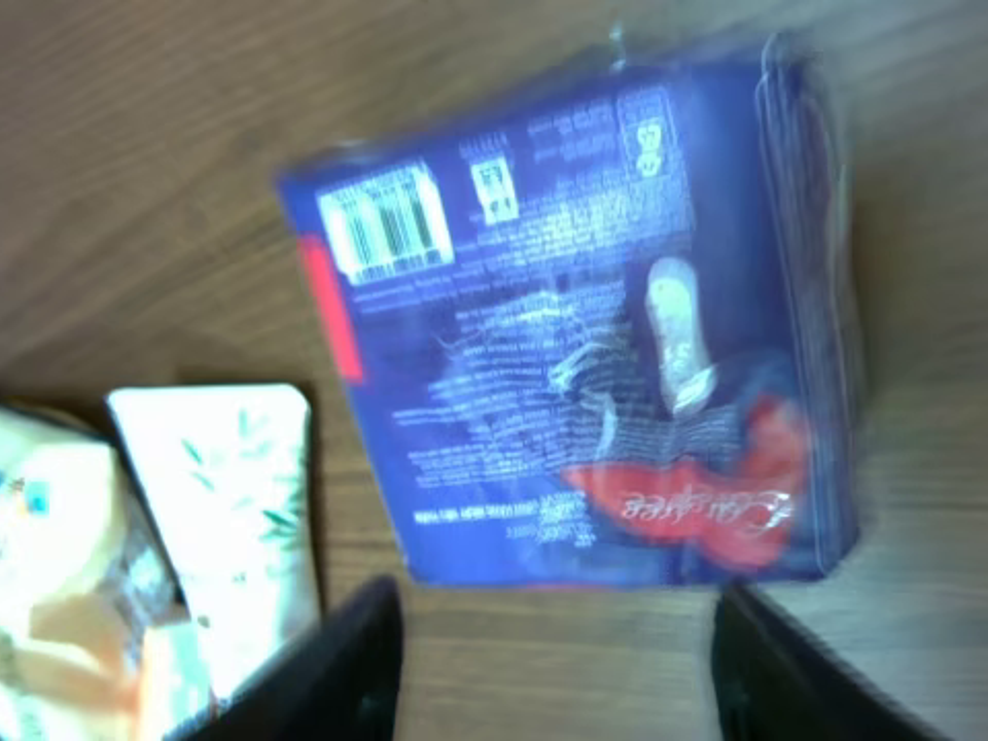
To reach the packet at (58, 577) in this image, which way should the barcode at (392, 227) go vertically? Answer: down
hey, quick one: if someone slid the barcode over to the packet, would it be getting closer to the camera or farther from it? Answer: farther
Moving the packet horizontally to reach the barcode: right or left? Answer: right
